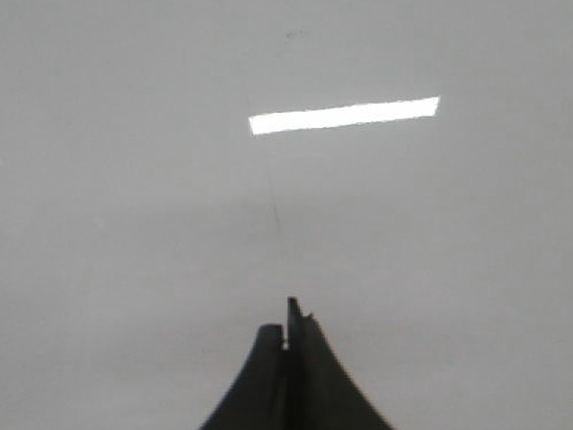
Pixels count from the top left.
Estimate the camera's range to the whiteboard at pixel (90, 293). In inches, please. Roughly is fine. Tell me briefly.
The whiteboard at pixel (90, 293) sits 13 inches from the camera.
Estimate the distance between the camera and the point at (426, 53). In inches, please. Roughly is fine. Answer in a sentence.
The distance between the lens and the point at (426, 53) is 12 inches.
Distance between the point at (318, 57) and the point at (75, 16) please
In inches, please. Roughly is fine. Answer in a sentence.
Measured point to point, the point at (318, 57) and the point at (75, 16) are 5 inches apart.
Calculate the distance from the point at (362, 60) to the whiteboard at pixel (90, 293). In inches, please. Roughly is fine. Answer in a sentence.
The distance separating the point at (362, 60) and the whiteboard at pixel (90, 293) is roughly 8 inches.
Work out how far the point at (191, 47) is from the camera's viewpoint. In inches, please. Roughly is fine. Answer in a sentence.
Measured from the camera, the point at (191, 47) is 12 inches away.
